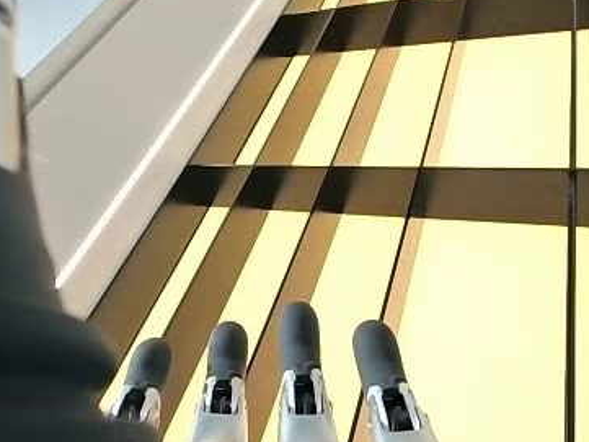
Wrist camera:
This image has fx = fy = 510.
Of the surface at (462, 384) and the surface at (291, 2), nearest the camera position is the surface at (462, 384).
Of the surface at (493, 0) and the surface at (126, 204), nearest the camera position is the surface at (126, 204).
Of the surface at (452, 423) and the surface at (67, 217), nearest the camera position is the surface at (452, 423).
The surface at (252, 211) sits 1.044 metres from the camera.
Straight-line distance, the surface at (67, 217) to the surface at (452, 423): 0.647 metres.
